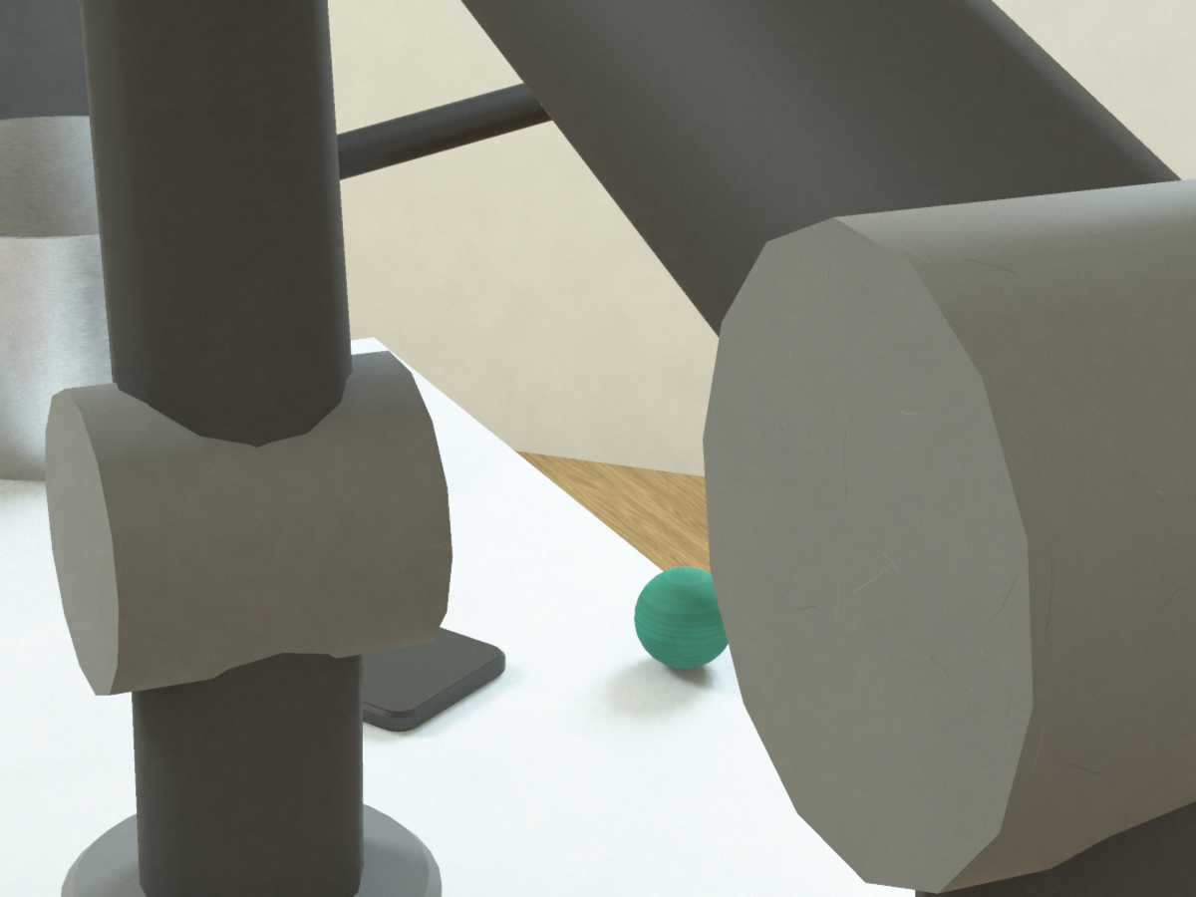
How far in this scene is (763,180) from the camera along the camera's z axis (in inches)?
15.48

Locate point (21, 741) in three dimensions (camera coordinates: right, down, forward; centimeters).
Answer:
(-21.1, 10.7, 96.7)

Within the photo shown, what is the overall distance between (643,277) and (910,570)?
3.110m

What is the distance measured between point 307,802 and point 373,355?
134mm

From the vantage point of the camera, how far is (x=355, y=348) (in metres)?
1.358

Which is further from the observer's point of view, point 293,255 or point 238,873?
point 238,873

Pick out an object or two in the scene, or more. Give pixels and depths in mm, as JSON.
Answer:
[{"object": "ball", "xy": [681, 618], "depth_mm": 1013}]

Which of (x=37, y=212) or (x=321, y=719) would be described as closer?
(x=321, y=719)

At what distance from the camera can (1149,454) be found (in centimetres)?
31.7

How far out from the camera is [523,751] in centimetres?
97.1

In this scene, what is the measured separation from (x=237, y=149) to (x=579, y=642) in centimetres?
38.2

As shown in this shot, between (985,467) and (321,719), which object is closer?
(985,467)

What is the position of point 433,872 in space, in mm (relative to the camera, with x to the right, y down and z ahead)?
(-52, 133, 829)

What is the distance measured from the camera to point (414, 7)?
338.7 centimetres

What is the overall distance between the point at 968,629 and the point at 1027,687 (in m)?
0.014

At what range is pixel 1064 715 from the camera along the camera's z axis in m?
0.314

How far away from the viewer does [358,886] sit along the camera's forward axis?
814mm

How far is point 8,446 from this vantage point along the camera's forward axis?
1181 mm
